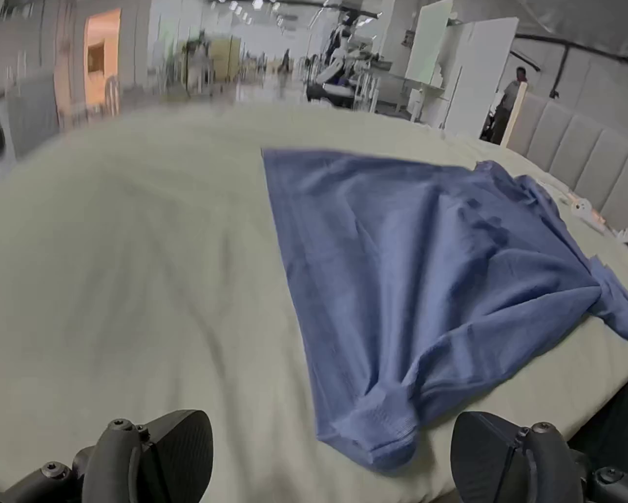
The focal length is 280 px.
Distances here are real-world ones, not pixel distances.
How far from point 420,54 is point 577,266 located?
4.539m

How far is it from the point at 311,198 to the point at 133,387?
0.264 m

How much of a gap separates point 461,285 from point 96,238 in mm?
374

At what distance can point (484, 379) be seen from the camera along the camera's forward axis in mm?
158

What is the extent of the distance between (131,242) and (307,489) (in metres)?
0.265

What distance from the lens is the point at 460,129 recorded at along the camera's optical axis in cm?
288.5

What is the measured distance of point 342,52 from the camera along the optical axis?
3.355m

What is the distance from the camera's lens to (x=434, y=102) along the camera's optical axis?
3557 mm

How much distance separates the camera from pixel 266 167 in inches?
15.65

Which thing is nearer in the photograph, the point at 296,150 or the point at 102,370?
the point at 102,370

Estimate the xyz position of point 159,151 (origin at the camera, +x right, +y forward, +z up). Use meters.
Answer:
(-0.295, 0.467, 0.197)

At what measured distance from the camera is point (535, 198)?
44.7 centimetres

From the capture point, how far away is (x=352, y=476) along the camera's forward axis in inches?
4.50

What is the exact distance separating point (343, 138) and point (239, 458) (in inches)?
24.49

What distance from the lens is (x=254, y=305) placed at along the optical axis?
0.656 ft

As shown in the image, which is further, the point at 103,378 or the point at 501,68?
the point at 501,68

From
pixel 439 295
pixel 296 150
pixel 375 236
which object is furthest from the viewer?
pixel 296 150

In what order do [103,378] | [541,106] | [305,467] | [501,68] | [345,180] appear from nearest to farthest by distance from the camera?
1. [305,467]
2. [103,378]
3. [345,180]
4. [541,106]
5. [501,68]

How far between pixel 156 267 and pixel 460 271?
0.270 metres

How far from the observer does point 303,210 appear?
302 mm

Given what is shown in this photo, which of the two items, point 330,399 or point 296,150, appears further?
point 296,150

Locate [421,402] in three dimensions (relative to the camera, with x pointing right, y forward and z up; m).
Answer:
(0.065, 0.143, -0.091)

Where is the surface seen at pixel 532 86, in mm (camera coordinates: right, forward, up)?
(1027, 925, 856)
